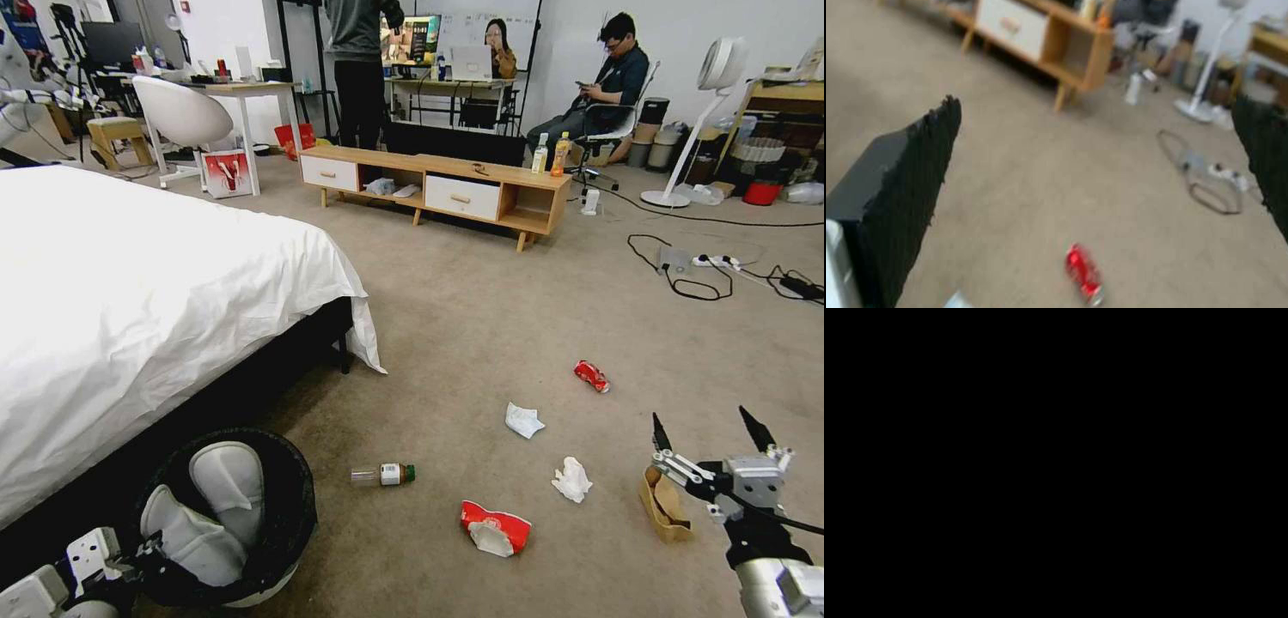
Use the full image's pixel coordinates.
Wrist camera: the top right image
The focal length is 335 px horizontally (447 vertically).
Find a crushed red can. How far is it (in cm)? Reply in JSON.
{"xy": [1082, 274], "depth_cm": 83.3}
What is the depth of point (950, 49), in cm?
203.7
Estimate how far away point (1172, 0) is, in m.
2.949
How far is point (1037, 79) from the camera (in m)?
2.177
